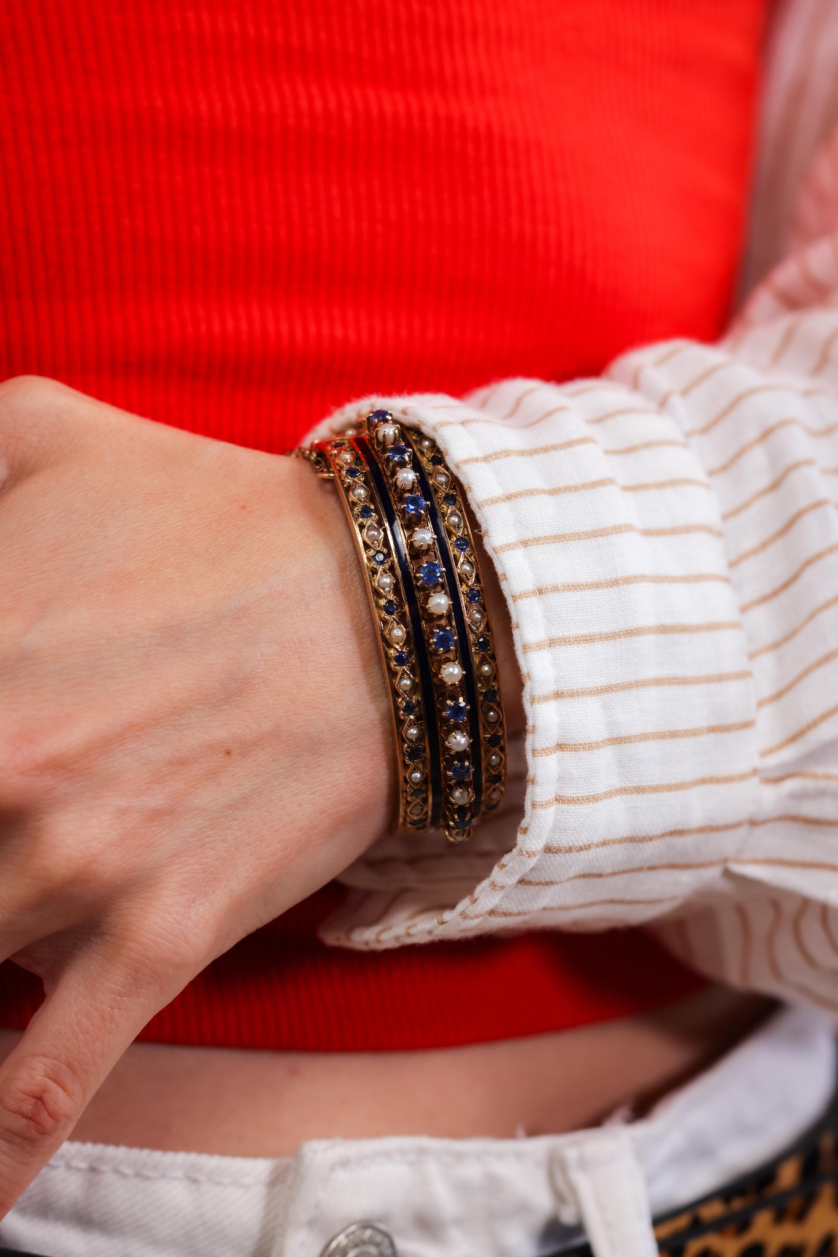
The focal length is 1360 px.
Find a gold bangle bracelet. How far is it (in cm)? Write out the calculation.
Pixel: (424, 618)
Edges: (378, 411), (468, 833)
Apparent size = √((468 - 378)² + (833 - 411)²) = 431 px
True size ≈ 6.0 cm
Depth = focal length · true size / apparent size = 1360 · 6.0 / 431 = 18.9 cm
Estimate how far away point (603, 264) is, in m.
0.234
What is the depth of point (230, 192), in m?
0.209
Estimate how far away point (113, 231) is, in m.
0.205
